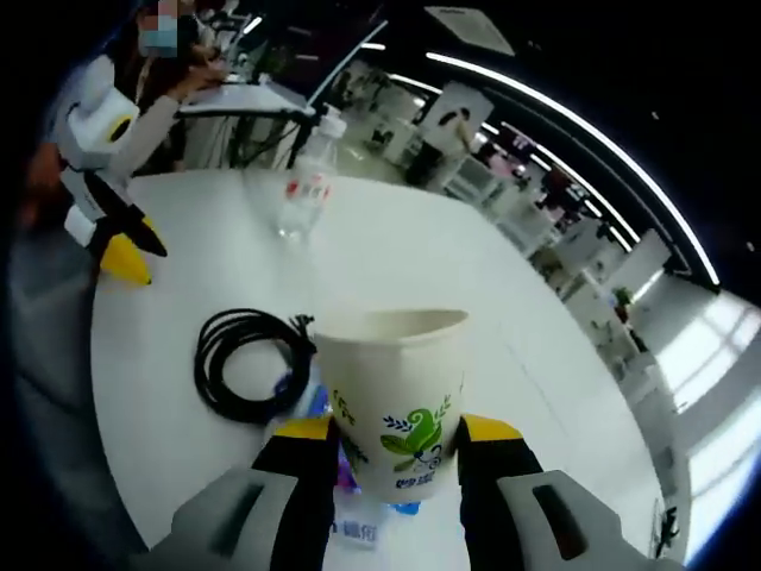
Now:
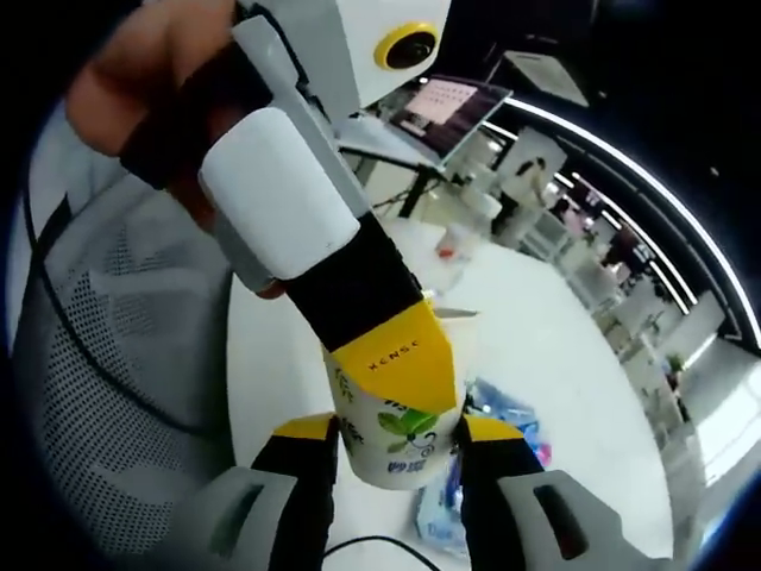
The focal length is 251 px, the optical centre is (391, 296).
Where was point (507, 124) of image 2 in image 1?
[430, 79]
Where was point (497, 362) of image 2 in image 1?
[374, 300]
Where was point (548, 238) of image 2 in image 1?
[474, 183]
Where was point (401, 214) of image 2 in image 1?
[288, 166]
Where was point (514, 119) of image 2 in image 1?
[437, 73]
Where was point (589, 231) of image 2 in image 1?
[521, 177]
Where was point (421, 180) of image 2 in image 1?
[303, 130]
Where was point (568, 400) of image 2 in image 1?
[486, 338]
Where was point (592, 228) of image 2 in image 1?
[525, 174]
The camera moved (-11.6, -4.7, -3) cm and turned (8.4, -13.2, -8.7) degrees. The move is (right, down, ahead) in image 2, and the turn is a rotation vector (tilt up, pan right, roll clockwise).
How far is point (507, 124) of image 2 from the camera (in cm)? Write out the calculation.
Same point in image 1: (430, 79)
Lens distortion: too large to triangulate
Estimated depth: about 352.7 cm
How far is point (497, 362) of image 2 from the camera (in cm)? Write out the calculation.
Same point in image 1: (374, 300)
Lens distortion: too large to triangulate
Estimated depth: about 35.9 cm
